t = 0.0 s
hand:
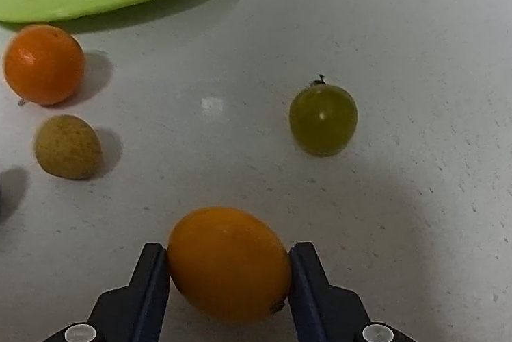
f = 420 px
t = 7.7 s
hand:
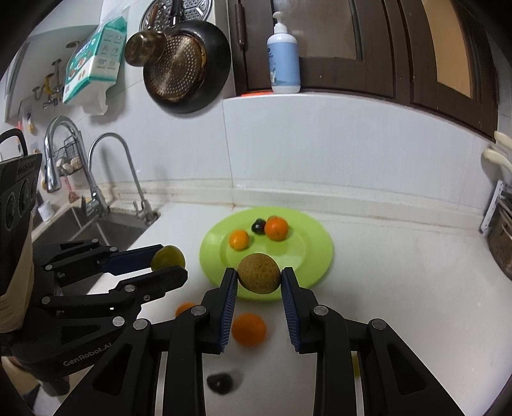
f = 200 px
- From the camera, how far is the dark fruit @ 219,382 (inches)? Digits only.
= 5.6
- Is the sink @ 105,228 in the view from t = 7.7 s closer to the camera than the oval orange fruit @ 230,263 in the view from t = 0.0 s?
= no
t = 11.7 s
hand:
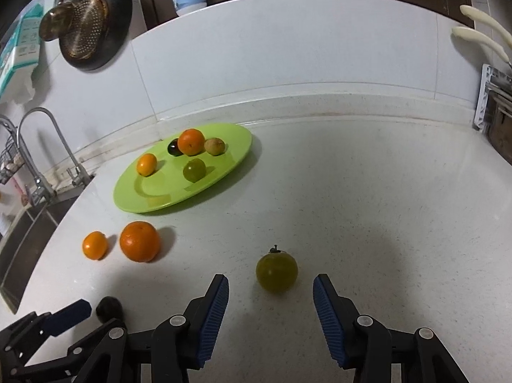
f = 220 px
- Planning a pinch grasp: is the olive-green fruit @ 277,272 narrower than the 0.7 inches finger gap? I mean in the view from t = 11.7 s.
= no
